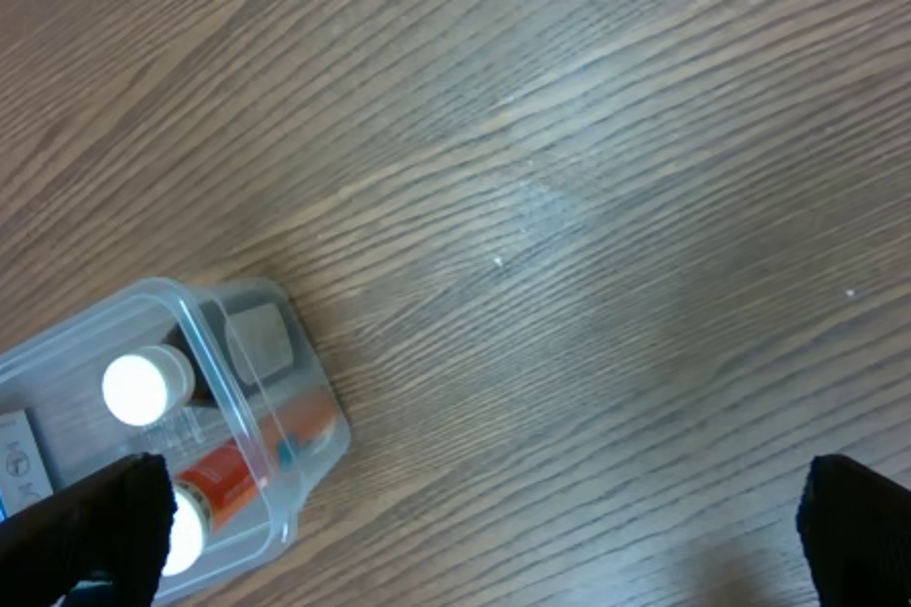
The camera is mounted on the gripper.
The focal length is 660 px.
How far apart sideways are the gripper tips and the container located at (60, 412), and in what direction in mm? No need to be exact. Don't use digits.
two hundred sixty-nine millimetres left
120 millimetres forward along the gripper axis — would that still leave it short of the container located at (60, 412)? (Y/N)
Y
